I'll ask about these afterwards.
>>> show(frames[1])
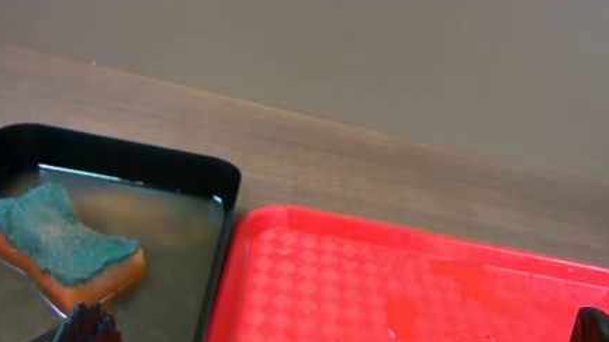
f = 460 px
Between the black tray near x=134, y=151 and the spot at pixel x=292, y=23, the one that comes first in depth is the black tray near x=134, y=151.
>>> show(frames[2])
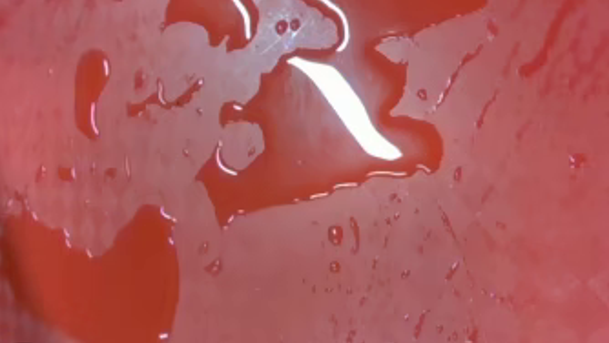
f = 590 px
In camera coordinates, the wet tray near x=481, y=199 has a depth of 0.195 metres.
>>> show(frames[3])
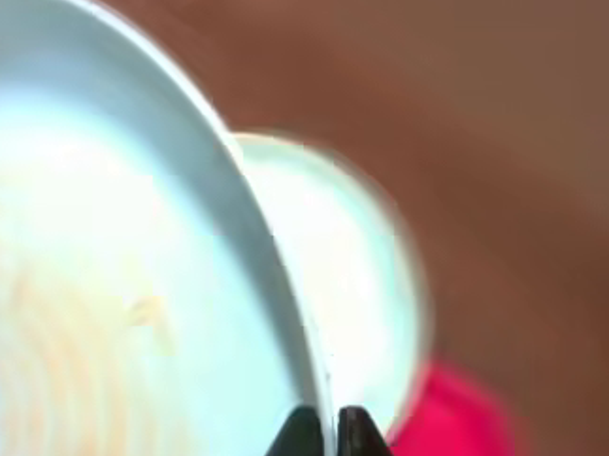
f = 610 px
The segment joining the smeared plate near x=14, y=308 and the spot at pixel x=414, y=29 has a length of 0.415 metres.
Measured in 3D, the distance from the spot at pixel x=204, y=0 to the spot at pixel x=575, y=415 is 0.389 metres.
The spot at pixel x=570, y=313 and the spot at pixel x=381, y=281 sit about 0.208 metres from each other.
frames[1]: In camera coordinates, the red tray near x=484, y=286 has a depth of 0.381 metres.
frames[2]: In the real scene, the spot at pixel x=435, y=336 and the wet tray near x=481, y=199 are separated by 0.052 metres, point to point.
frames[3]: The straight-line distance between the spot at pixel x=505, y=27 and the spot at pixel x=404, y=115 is 0.100 metres.
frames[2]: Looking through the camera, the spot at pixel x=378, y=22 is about 0.215 metres away.
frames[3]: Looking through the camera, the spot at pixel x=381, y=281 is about 0.343 metres away.
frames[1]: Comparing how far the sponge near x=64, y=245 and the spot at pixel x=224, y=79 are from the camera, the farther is the spot at pixel x=224, y=79.
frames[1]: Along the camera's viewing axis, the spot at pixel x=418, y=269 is 0.381 metres out.
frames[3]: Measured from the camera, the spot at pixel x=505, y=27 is 0.448 metres away.
